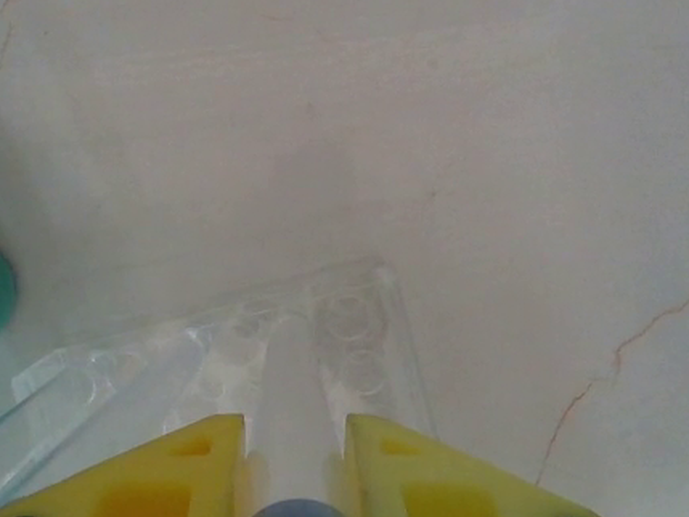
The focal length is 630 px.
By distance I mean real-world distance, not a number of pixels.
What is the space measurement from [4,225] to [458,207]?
0.562 ft

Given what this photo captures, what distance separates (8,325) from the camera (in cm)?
23.4

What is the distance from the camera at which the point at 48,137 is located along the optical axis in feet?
0.738

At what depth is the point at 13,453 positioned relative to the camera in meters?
0.240

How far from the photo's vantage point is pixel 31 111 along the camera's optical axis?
22.3cm

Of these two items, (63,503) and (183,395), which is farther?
(183,395)

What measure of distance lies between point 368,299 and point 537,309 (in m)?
0.063

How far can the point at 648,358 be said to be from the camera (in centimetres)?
24.9

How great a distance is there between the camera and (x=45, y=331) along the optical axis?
0.771 ft

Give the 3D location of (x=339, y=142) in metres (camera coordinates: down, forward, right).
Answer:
(-0.043, 0.231, -0.002)

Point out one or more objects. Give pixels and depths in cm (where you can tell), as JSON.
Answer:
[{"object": "rack", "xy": [365, 323], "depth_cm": 24.1}, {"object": "tube", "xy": [293, 435]}]

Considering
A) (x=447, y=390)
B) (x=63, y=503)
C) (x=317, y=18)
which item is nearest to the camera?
(x=63, y=503)

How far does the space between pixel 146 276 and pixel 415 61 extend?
127 mm

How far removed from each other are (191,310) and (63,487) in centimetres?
17.0

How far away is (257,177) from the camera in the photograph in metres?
0.231

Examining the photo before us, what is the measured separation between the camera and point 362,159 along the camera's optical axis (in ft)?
0.763

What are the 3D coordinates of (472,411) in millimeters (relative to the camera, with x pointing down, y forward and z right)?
(58, 248, 48)

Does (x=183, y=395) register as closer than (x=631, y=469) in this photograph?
Yes
